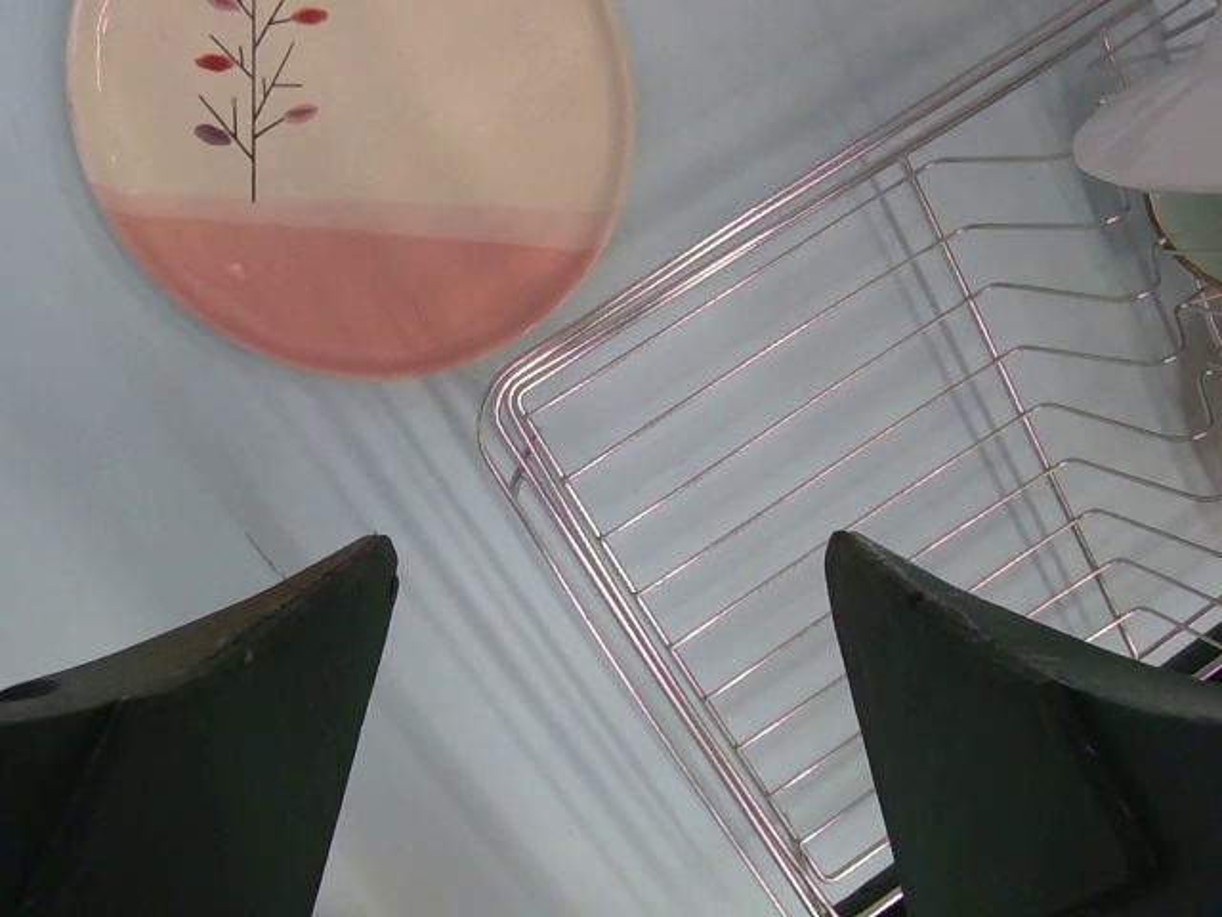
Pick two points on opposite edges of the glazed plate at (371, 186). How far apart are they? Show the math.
True size ≈ 20.2 cm
Edges: (92, 188), (623, 188)
Apparent size = 623 - 92 = 531 px
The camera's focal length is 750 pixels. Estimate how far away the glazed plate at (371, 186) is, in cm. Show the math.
Depth = focal length * true size / apparent size = 750 * 20.2 / 531 = 28.5 cm
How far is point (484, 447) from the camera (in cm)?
32.2
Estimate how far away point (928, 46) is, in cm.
33.4
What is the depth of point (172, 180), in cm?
28.2
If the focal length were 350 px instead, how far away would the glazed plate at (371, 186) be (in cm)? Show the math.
Depth = focal length * true size / apparent size = 350 * 20.2 / 531 = 13.3 cm
